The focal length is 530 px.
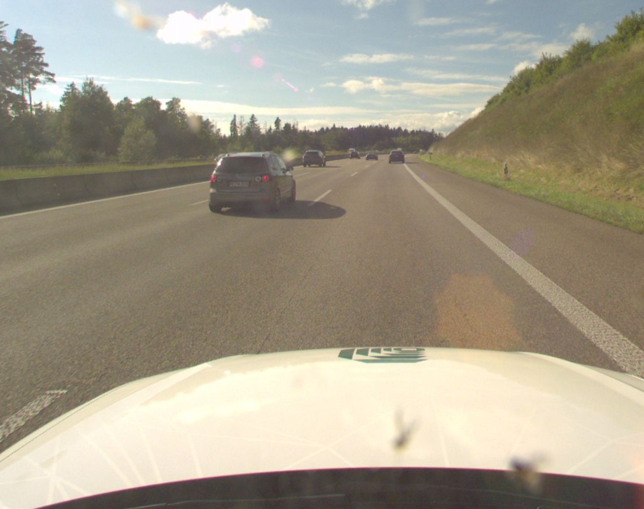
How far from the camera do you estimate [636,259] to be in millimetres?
6965

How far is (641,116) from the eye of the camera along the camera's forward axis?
21.5m

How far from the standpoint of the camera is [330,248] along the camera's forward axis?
28.3 ft

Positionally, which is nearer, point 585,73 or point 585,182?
point 585,182

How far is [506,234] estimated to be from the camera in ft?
30.3

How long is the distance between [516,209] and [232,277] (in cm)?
866

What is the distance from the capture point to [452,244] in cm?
863

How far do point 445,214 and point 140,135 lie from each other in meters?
65.0

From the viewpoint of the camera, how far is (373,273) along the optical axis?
22.1 feet

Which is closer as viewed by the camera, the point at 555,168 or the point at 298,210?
the point at 298,210

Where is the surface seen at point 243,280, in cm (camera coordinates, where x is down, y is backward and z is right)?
(27, -663, -89)

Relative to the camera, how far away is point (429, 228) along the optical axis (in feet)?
34.0

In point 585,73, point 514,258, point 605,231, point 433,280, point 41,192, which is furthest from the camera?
point 585,73

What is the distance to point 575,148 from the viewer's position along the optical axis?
68.1 ft

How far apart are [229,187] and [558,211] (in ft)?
25.3

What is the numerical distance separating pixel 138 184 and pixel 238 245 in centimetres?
1610

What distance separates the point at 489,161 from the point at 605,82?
1059 cm

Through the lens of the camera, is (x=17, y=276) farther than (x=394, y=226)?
No

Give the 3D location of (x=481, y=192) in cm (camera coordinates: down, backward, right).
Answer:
(-216, -1847, 577)

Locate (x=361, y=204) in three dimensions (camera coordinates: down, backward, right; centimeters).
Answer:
(-144, -1522, 119)

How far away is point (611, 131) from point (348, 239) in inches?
714

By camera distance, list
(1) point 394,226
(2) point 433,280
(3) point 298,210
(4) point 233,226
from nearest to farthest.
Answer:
1. (2) point 433,280
2. (1) point 394,226
3. (4) point 233,226
4. (3) point 298,210

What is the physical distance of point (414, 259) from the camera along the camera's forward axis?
24.6 ft
